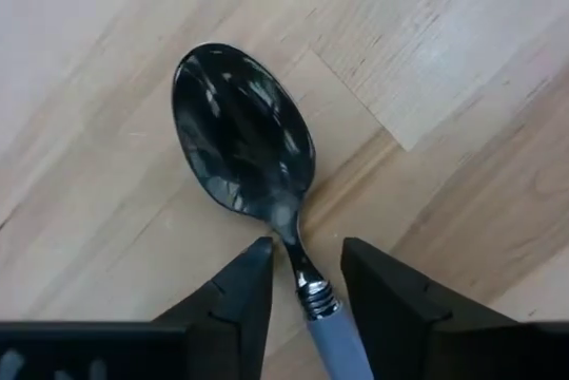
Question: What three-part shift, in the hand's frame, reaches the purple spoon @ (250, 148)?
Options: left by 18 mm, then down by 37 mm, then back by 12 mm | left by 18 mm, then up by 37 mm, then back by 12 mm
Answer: left by 18 mm, then up by 37 mm, then back by 12 mm

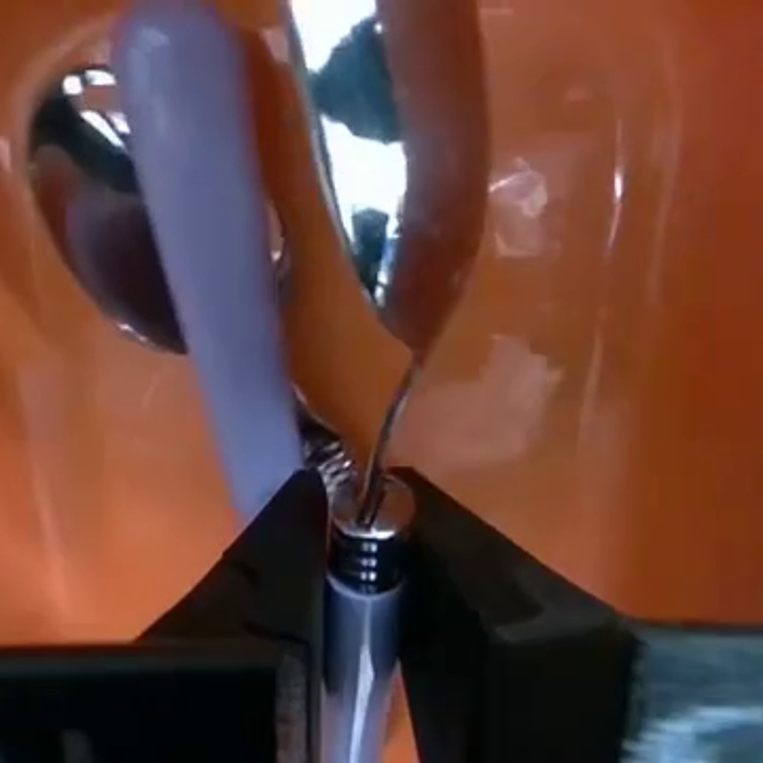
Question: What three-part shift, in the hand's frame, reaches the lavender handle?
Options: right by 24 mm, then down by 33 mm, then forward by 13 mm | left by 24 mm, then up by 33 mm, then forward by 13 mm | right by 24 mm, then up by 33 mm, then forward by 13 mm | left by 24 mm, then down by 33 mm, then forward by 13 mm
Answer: left by 24 mm, then up by 33 mm, then forward by 13 mm

